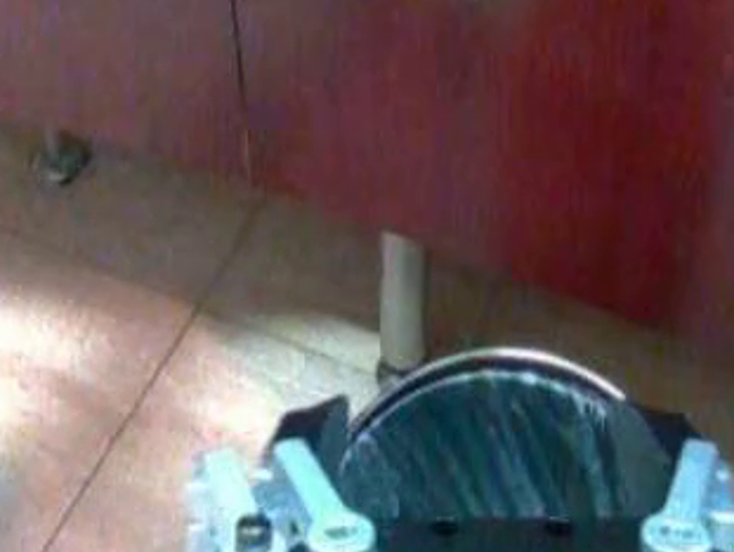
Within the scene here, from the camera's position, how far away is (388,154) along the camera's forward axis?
0.602 meters

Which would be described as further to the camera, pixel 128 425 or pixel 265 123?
pixel 128 425

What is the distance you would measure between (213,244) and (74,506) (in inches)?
10.71

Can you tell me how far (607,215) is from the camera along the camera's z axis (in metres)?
0.545

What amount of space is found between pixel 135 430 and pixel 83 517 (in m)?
0.078

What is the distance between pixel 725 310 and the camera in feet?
1.779

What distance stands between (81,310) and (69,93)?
0.237m

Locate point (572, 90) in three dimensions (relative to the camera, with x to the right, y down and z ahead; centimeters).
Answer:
(14.1, -9.5, 50.8)

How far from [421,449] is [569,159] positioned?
185mm

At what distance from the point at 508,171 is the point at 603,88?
0.090m

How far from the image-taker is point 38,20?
687 millimetres

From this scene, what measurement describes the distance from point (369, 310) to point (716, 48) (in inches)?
19.05

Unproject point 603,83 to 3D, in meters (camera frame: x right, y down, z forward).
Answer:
(0.159, -0.097, 0.497)

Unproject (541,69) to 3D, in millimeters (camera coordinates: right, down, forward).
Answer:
(120, -106, 511)

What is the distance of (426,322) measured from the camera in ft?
2.542

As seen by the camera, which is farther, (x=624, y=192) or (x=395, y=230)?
(x=395, y=230)

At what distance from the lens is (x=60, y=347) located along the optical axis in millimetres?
867

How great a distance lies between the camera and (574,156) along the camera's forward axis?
1.748 feet

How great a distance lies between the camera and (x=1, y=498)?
0.774 meters

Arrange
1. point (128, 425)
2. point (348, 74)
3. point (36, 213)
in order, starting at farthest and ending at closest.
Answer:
point (36, 213) → point (128, 425) → point (348, 74)

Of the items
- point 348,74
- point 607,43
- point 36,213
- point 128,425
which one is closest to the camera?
point 607,43

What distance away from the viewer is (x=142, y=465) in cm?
78.5
